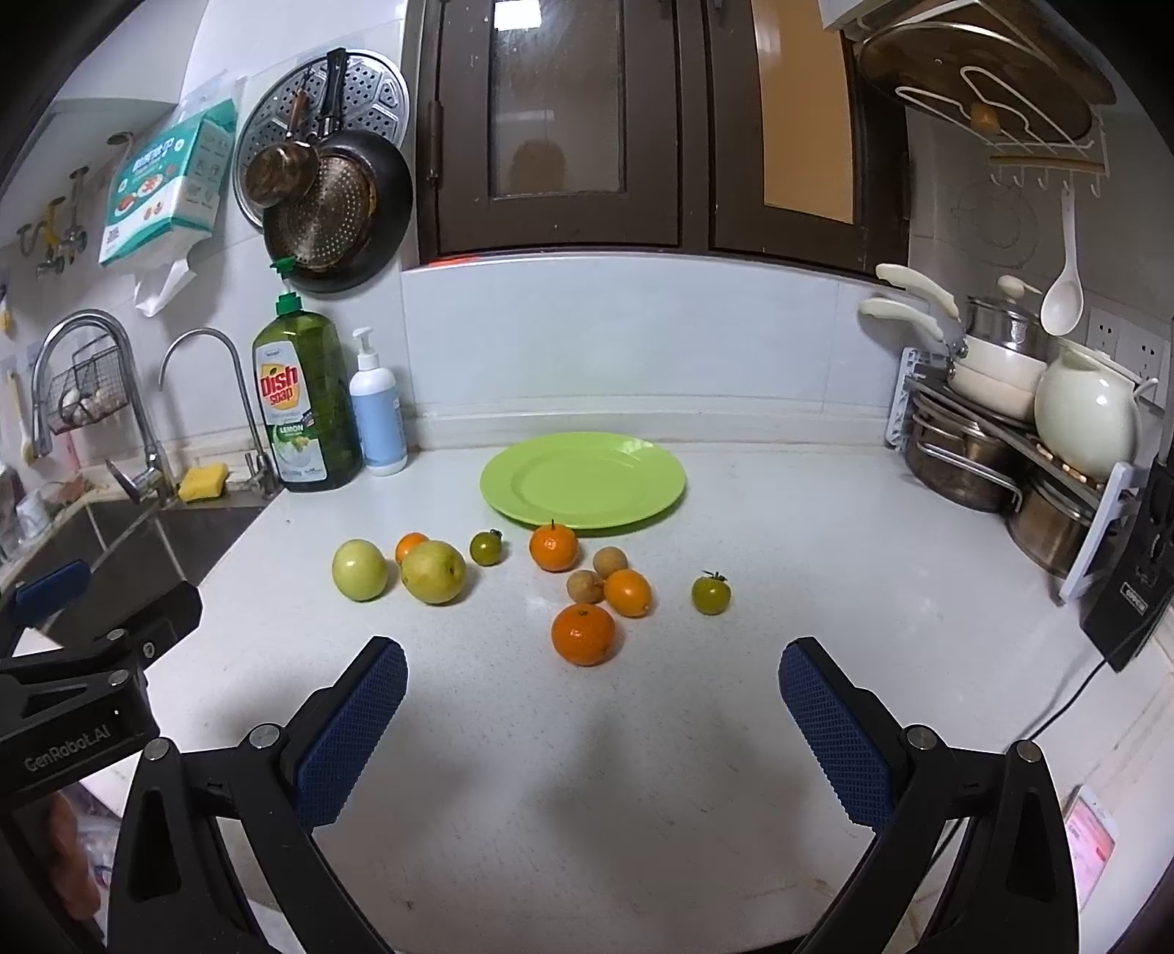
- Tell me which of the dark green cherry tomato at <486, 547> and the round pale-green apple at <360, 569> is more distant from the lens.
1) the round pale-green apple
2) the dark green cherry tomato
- 2
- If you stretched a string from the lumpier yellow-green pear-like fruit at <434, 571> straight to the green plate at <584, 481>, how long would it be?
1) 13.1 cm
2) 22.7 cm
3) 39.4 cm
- 2
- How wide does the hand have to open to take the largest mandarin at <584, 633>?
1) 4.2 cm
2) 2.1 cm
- 1
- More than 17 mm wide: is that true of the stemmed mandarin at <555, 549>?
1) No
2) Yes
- 2
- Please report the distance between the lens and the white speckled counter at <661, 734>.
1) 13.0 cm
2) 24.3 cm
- 2
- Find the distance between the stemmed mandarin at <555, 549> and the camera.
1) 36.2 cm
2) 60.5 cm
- 1
